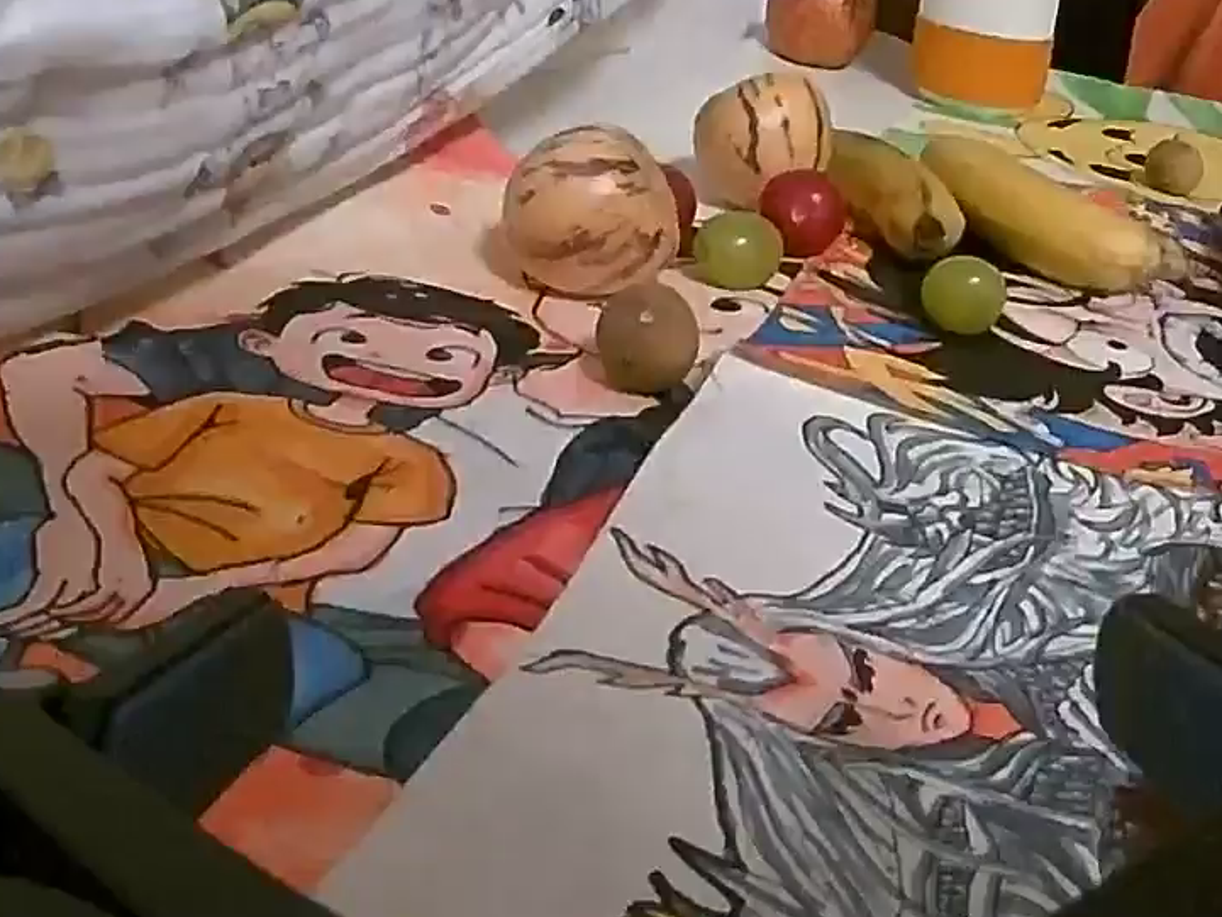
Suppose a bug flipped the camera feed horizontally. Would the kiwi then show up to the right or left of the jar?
right
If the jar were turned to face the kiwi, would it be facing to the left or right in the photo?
left
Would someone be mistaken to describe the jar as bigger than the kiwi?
no
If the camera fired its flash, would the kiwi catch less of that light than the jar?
no
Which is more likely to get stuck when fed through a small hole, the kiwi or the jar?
the jar
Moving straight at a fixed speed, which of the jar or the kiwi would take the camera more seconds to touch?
the jar
